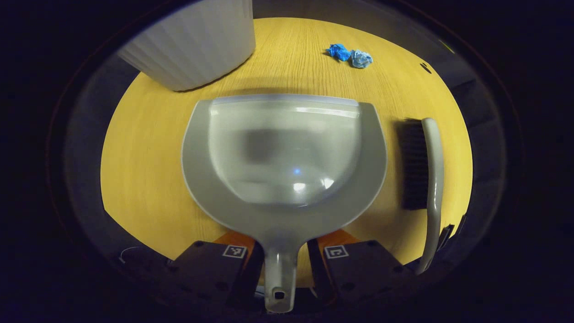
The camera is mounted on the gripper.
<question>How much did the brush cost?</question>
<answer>The photo doesn't show what the brush cost, so I can't tell.</answer>
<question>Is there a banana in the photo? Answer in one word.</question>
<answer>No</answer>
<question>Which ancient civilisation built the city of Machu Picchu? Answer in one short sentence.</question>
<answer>Machu Picchu was built by the Inca.</answer>
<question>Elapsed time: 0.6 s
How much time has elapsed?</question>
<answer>The elapsed time is 0.6 seconds.</answer>
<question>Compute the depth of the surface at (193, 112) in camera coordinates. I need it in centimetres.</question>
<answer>around 12.3 cm</answer>
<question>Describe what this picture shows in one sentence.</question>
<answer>A gripper is at a grey dustpan over a wooden surface, with a dark-bristled brush to the right, two crumpled blue pieces at the top, and a white ribbed container at the upper left.</answer>
